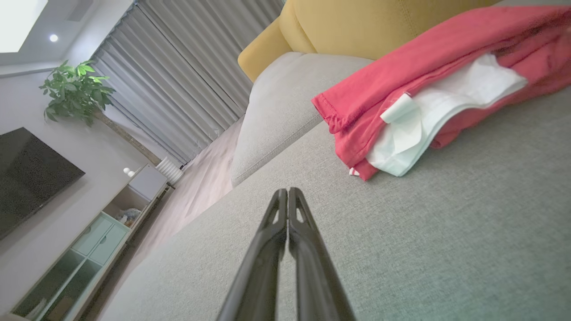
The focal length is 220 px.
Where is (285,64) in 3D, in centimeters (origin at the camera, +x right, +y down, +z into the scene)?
(-0.3, -79.1, 152.3)

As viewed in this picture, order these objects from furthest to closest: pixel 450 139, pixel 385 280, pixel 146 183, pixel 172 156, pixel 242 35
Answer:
pixel 172 156
pixel 242 35
pixel 146 183
pixel 450 139
pixel 385 280

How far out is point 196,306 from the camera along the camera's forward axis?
25.4 centimetres

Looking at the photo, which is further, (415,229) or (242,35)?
(242,35)

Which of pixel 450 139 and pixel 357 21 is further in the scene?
pixel 357 21

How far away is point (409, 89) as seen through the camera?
0.587 feet

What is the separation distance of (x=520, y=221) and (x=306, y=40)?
5.470ft

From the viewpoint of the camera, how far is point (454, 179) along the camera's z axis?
16.1 cm

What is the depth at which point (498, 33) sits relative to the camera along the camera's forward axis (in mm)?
160

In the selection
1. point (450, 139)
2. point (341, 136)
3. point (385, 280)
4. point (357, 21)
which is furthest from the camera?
point (357, 21)

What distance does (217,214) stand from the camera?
410mm

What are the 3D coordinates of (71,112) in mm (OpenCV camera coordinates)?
(-2607, -803, 2574)

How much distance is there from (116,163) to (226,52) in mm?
2173

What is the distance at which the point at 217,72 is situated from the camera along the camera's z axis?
3332mm

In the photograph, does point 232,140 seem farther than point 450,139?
Yes

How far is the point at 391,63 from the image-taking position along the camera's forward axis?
8.41 inches

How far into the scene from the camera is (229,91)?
347.7cm

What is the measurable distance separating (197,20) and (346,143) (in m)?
3.736

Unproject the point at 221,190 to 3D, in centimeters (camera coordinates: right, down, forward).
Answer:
(-50.8, 9.6, 172.6)

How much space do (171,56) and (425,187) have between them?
12.810 ft

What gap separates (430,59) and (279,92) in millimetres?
793

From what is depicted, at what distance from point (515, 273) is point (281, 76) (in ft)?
4.216

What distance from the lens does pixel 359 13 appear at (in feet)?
1.823
